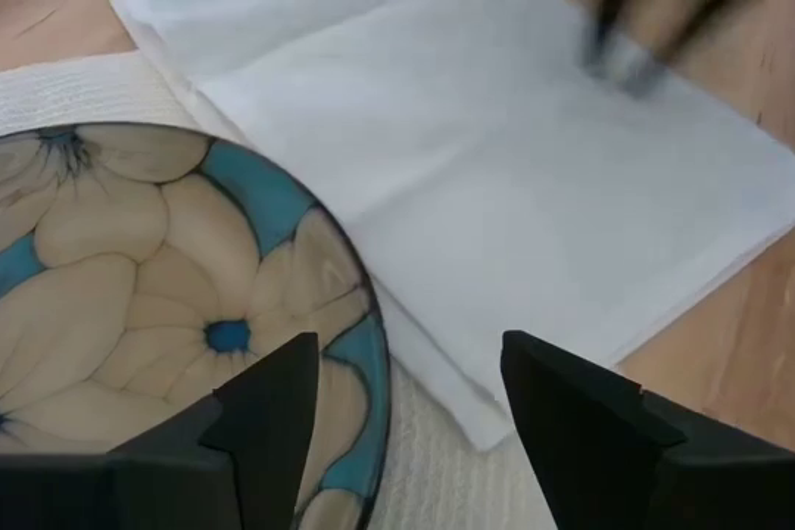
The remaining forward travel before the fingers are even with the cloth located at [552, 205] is 112 millimetres.
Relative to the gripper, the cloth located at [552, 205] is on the right.
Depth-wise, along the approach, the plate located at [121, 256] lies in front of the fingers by 70 millimetres.
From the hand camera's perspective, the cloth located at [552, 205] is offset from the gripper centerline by 10 millimetres up.
